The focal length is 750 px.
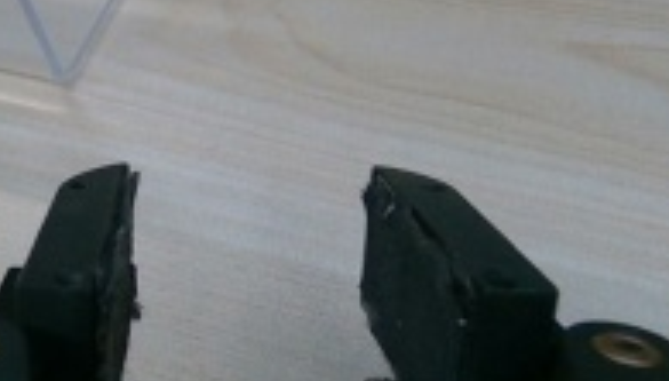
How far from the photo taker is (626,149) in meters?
0.17

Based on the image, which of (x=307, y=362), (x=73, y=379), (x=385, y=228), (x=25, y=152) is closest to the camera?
(x=73, y=379)

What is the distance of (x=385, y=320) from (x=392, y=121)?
79 millimetres

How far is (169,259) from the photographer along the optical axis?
0.15 metres

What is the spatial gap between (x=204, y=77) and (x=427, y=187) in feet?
0.31

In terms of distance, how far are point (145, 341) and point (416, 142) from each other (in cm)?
7.2

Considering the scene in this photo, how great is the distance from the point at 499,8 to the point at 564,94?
0.092 ft

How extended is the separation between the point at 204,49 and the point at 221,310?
0.07 meters

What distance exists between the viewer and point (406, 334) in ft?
0.30

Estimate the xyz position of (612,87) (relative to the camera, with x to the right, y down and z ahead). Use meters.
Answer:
(0.059, -0.023, 0.177)

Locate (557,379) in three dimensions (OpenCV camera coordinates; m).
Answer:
(0.020, 0.018, 0.075)

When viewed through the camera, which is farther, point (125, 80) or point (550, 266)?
point (125, 80)

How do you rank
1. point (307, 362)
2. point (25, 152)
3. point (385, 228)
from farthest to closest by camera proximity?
point (25, 152) > point (307, 362) > point (385, 228)

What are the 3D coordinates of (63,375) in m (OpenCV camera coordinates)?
(-0.027, 0.019, 0.071)

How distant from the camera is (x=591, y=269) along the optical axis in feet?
0.51

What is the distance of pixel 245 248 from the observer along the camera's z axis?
0.15 meters

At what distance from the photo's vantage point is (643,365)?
0.241ft

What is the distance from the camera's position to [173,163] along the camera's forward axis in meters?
0.17

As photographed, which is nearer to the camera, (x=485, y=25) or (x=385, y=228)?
(x=385, y=228)

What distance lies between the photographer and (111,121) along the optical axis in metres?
0.17

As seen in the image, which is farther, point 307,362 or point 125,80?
point 125,80

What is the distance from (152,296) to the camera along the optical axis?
149 mm
